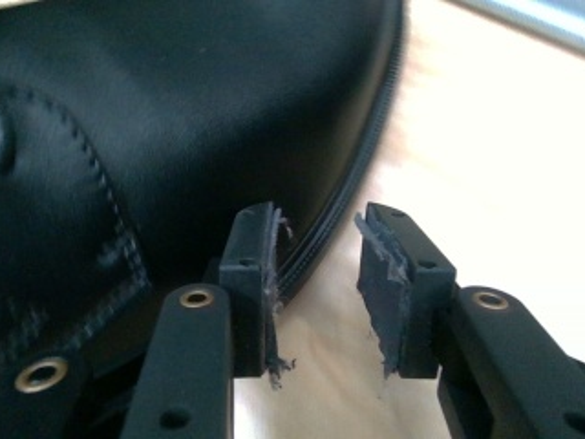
depth of the point at (351,136)
[centimetres] No need to be exact.

14

depth of the point at (467,70)
[centimetres] No need to be exact.

16

depth of the point at (320,202)
[centimetres] No need to be exact.

12

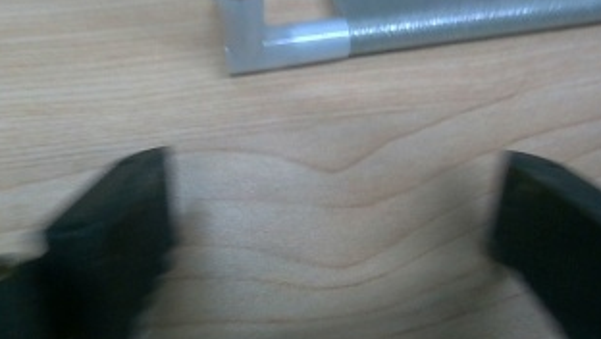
depth of the point at (214,51)
[centimetres] No need to be exact.

13

depth of the point at (220,324)
[centimetres] No need to be exact.

9

depth of the point at (453,2)
[centimetres] No need to be exact.

13

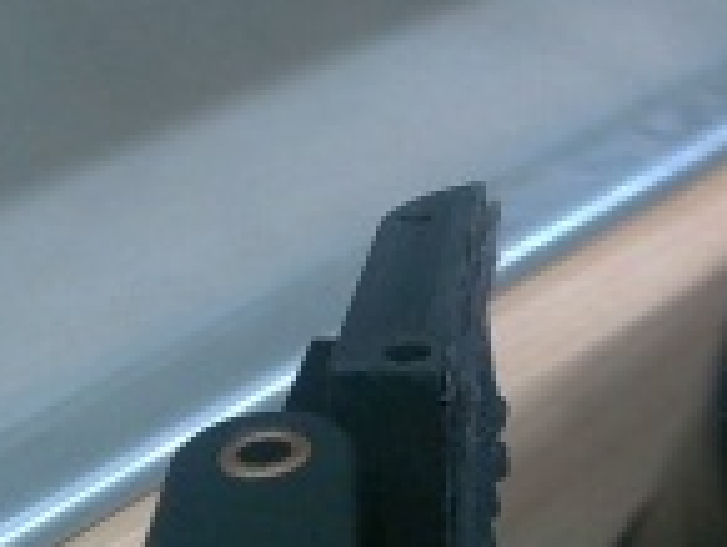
depth of the point at (253,223)
[centimetres] No need to be exact.

25

depth of the point at (594,378)
[centimetres] No need to be exact.

22

depth of the point at (368,42)
[centimetres] No need to be exact.

28

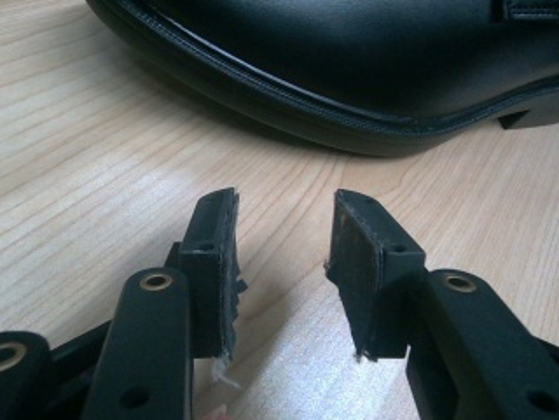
depth of the point at (213,226)
[centimetres] No need to be exact.

8

depth of the point at (193,119)
[centimetres] No need to be exact.

14

depth of the point at (55,280)
[centimetres] No need to be exact.

10

